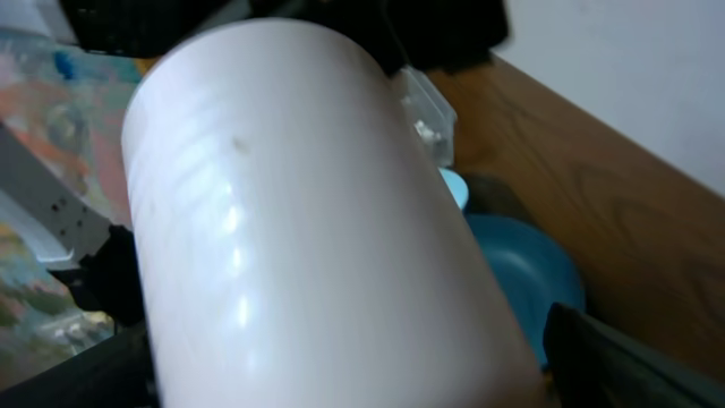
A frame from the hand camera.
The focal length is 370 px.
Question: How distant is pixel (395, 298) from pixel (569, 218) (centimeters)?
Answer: 51.2 centimeters

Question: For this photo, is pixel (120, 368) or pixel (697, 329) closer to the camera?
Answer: pixel (120, 368)

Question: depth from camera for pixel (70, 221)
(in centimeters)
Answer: 38.7 centimeters

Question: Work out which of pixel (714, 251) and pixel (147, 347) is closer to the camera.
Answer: pixel (147, 347)

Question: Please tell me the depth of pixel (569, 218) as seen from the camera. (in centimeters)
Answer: 49.0 centimeters

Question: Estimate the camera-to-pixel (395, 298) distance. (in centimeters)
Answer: 5.9 centimeters

